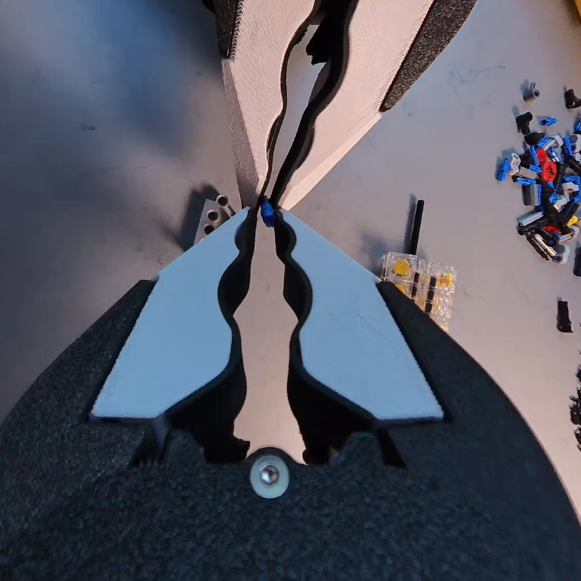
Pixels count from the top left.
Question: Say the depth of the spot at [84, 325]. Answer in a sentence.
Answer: The z-distance from the camera to the spot at [84, 325] is 17.3 centimeters.

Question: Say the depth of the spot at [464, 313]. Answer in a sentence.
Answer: The z-distance from the camera to the spot at [464, 313] is 25.9 centimeters.

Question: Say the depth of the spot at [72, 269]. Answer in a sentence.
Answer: The z-distance from the camera to the spot at [72, 269] is 17.0 centimeters.

